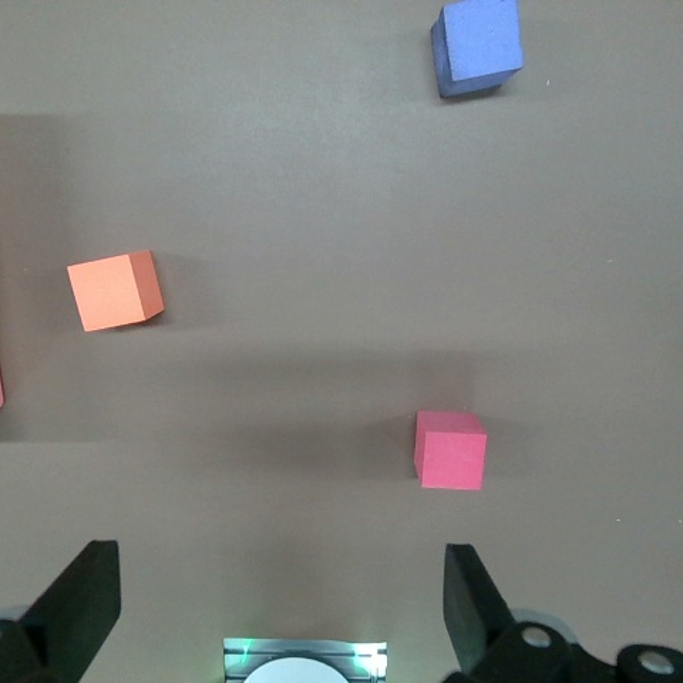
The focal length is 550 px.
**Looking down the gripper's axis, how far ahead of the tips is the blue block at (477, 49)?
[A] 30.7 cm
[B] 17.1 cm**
A

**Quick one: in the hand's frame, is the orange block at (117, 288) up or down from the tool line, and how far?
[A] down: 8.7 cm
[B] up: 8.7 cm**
B

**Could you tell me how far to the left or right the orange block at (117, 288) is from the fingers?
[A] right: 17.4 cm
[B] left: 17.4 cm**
B

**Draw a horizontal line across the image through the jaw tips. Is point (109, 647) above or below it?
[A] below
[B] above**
A

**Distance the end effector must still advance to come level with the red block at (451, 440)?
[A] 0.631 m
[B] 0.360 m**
B

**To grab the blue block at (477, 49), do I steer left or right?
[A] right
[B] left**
A

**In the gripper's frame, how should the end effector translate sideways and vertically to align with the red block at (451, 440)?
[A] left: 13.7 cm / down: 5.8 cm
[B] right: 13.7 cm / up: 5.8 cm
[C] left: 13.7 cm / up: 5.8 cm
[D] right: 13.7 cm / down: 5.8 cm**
D

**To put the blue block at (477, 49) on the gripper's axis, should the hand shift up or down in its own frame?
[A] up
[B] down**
A

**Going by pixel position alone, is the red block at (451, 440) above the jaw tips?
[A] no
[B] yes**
B

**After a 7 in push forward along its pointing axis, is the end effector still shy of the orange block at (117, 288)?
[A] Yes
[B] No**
A

